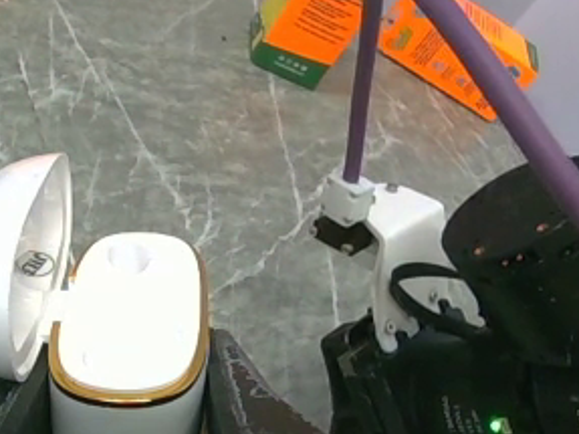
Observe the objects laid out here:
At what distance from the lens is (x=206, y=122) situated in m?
0.622

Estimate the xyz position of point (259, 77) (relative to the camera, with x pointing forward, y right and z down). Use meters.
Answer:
(0.705, -0.029, -0.122)

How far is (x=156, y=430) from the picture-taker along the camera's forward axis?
0.104 meters

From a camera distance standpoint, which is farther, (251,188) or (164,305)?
(251,188)

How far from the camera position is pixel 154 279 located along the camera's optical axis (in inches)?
4.90

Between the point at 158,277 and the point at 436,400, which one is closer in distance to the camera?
the point at 158,277

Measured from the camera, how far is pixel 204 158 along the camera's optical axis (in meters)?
0.589

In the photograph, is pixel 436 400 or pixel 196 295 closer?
pixel 196 295

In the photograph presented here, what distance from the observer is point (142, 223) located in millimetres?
510

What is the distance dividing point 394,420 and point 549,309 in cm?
10.4

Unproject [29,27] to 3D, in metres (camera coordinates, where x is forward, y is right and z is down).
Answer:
(0.582, -0.197, -0.144)

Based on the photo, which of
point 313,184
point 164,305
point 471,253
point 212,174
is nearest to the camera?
point 164,305

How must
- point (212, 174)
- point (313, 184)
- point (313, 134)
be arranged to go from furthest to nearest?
point (313, 134) → point (313, 184) → point (212, 174)

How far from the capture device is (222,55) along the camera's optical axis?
0.698 m

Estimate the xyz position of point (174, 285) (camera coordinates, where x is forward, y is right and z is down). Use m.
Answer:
(0.124, -0.018, 0.011)

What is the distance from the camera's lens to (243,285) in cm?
52.2

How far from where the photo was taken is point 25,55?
55.8cm

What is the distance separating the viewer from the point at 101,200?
503 mm

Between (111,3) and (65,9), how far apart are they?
53 millimetres

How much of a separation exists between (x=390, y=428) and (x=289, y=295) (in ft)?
0.634

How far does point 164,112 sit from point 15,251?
51.2 cm

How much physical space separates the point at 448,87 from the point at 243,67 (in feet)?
0.875

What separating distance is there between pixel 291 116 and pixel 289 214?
12.5 cm
